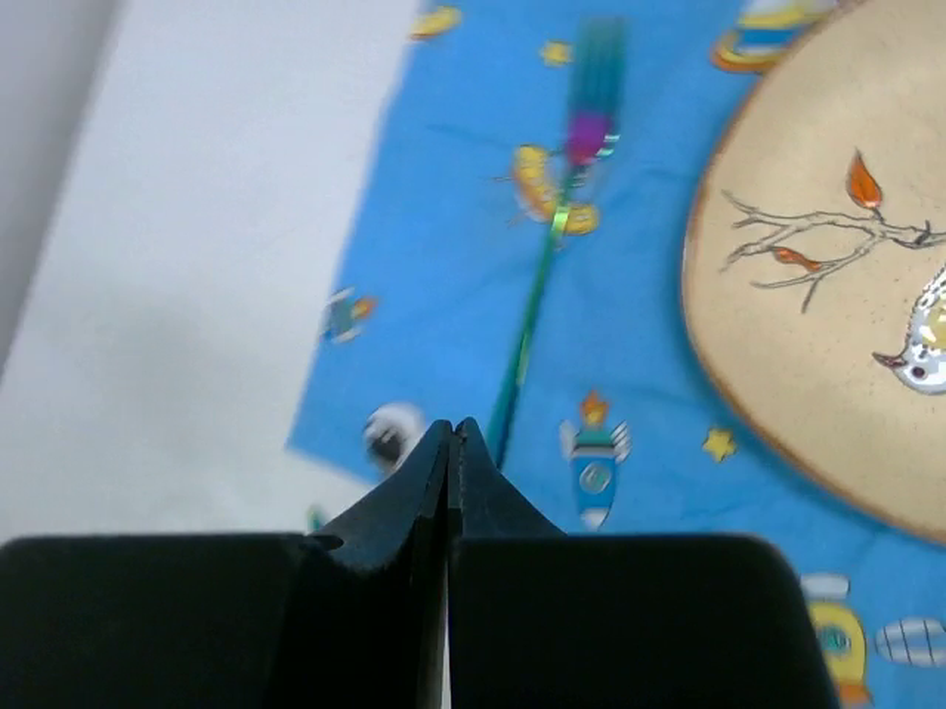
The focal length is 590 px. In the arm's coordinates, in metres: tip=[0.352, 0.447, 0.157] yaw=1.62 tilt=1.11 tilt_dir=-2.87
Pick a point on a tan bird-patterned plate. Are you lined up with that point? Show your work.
Tan bird-patterned plate: at (816, 254)
Where the gripper would land if it went straight down: (574, 447)
Error right in the image ≈ 0.098 m
Error up in the image ≈ 0.067 m
Image right, in the arm's axes = (cos(yaw), sin(yaw)) = (cos(1.62), sin(1.62)) = (-0.049, 0.999)
Image up, in the arm's axes = (-sin(yaw), cos(yaw)) = (-0.999, -0.049)
Move = error right × image right + error up × image up = 0.098 × (-0.049, 0.999) + 0.067 × (-0.999, -0.049) = (-0.072, 0.095) m
Target = tip + move = (0.352, 0.447) + (-0.072, 0.095) = (0.280, 0.542) m
Distance to move = √((-0.072)² + 0.095²) = 0.119 m
Lined up (within 0.02 m)? 0.119 ≥ 0.02, so no
